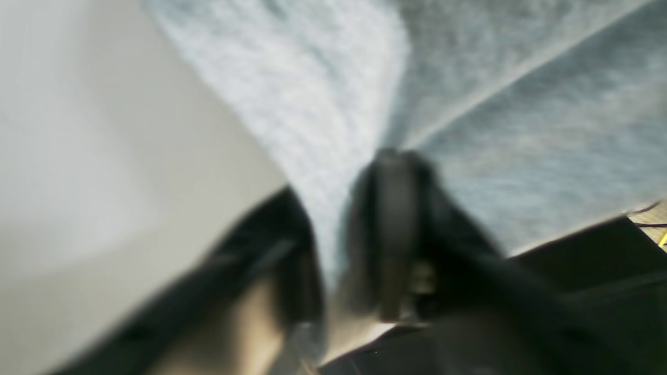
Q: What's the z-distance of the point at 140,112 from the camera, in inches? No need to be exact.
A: 6 inches
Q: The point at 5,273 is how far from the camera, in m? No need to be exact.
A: 0.19 metres
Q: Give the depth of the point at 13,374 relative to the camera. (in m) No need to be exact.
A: 0.22 metres
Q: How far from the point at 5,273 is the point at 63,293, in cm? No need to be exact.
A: 3 centimetres
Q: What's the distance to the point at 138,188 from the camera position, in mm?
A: 156 millimetres
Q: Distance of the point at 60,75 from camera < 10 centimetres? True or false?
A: false
